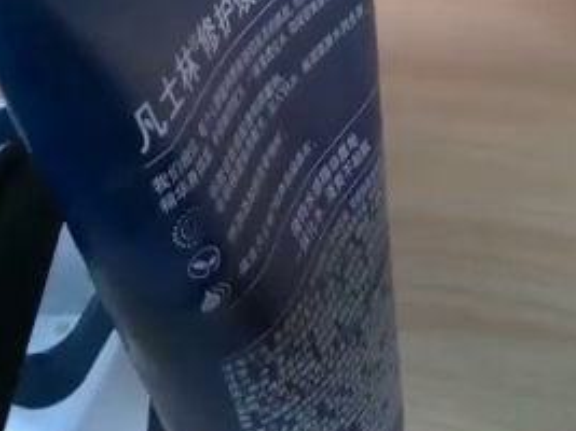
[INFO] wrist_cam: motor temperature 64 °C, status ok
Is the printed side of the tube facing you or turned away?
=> Facing you
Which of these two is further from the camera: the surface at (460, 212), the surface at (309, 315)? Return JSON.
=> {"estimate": "surface at (460, 212)"}
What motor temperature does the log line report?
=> 64 °C
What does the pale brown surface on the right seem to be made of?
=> It seems to be made of wood or a wood-look material.
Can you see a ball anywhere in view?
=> No, there's no ball.
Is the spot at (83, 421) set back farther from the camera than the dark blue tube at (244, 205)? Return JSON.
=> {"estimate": true}
